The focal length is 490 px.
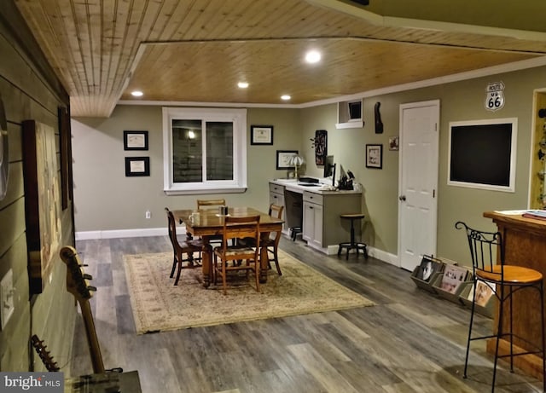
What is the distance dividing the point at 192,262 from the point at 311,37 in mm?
3622

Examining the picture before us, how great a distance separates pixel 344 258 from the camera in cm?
675

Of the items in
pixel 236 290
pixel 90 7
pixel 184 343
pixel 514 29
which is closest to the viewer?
pixel 90 7

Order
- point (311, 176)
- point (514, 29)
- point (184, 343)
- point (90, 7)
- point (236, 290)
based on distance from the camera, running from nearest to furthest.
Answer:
point (90, 7), point (514, 29), point (184, 343), point (236, 290), point (311, 176)

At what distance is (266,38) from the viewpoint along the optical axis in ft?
9.52

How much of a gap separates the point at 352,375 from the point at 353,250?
390cm

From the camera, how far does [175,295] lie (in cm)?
504

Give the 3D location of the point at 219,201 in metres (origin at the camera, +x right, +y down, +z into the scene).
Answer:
(-0.73, 0.07, 6.75)

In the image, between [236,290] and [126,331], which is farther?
[236,290]

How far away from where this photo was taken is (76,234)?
8008 mm

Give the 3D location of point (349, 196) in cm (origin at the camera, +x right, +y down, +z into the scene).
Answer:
(109, 0, 704)

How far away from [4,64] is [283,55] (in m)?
2.80

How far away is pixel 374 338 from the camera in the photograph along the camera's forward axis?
13.1 feet

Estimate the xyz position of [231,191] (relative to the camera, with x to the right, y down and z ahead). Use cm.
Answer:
(-75, -9, 892)

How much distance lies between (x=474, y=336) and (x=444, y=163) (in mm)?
2116

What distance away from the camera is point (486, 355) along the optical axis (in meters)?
3.62

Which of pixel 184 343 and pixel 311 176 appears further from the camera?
pixel 311 176

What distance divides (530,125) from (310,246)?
12.5 feet

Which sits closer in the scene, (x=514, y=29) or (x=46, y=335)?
(x=46, y=335)

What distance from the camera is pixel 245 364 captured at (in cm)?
354

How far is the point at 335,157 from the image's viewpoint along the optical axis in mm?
7805

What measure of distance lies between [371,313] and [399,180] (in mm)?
2216

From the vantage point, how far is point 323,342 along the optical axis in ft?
12.8
